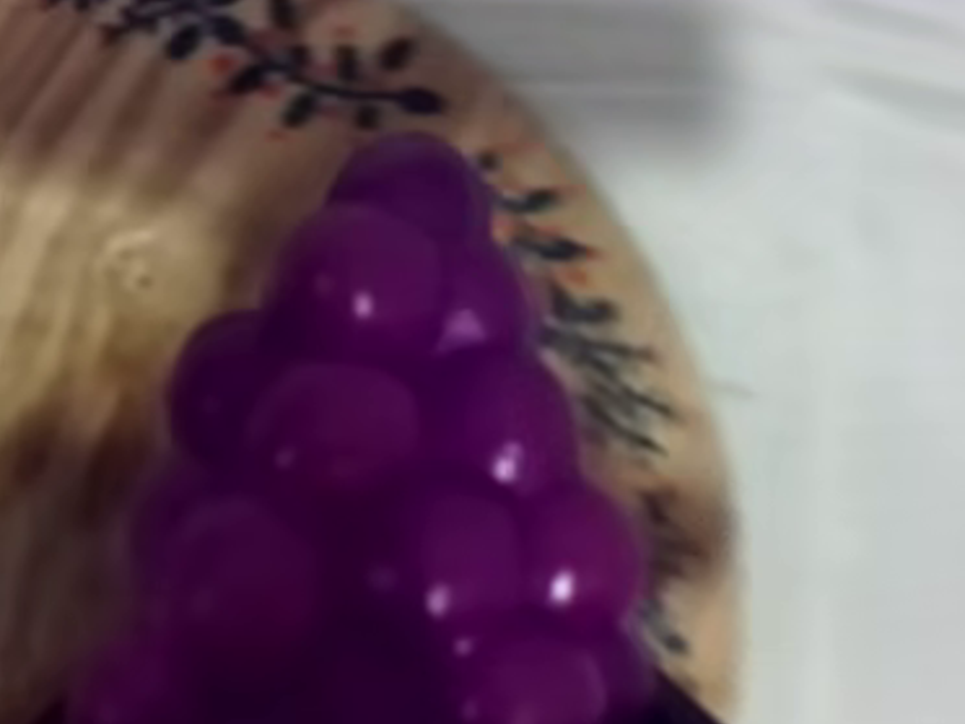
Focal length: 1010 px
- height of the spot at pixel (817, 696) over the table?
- 0.0cm
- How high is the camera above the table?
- 18.1cm
